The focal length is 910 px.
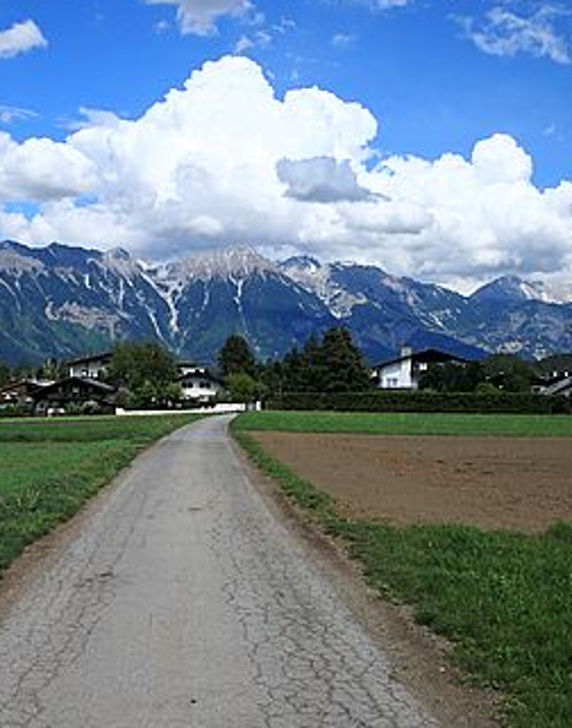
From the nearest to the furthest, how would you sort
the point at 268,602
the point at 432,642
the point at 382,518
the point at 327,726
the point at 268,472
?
the point at 327,726, the point at 432,642, the point at 268,602, the point at 382,518, the point at 268,472

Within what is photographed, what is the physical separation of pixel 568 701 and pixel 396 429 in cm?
6574

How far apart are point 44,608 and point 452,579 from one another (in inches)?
201

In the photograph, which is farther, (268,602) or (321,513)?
(321,513)

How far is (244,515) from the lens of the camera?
20.2 meters

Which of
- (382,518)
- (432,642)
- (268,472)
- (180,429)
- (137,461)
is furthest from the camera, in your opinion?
(180,429)

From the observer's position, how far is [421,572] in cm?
1254

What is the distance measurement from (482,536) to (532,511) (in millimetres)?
5888

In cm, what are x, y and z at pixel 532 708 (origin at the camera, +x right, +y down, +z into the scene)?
(193, 268, 708)

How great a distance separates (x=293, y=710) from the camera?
724 cm

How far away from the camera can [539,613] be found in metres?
9.95

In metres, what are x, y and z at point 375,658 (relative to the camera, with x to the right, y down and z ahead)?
(0.88, 2.83, 8.83)

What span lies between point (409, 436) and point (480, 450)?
14.6m

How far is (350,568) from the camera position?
13833 mm

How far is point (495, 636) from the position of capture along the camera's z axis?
9.13 m

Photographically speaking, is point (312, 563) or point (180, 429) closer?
point (312, 563)

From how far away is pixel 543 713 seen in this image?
693 centimetres

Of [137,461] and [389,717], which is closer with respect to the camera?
[389,717]

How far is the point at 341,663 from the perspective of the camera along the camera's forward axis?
28.4ft

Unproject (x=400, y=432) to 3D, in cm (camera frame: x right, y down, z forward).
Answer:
(891, 524, 6995)

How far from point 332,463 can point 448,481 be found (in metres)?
7.71

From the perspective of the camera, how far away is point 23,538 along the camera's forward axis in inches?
653

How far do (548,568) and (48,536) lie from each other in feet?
31.1
